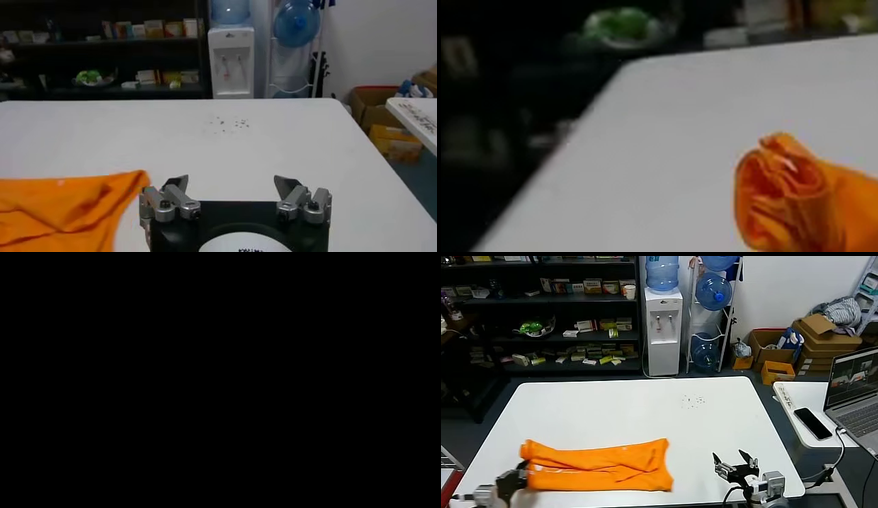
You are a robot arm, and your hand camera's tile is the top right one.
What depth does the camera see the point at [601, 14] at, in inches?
Estimated at 70.4 inches.
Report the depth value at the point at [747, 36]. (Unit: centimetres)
The camera is 174.1 centimetres from the point at [747, 36].
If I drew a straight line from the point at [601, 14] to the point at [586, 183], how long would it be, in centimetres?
Close to 137.4 centimetres.
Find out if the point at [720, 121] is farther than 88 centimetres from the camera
No
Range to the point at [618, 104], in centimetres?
The depth is 60.3 centimetres.
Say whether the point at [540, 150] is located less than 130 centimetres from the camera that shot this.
No
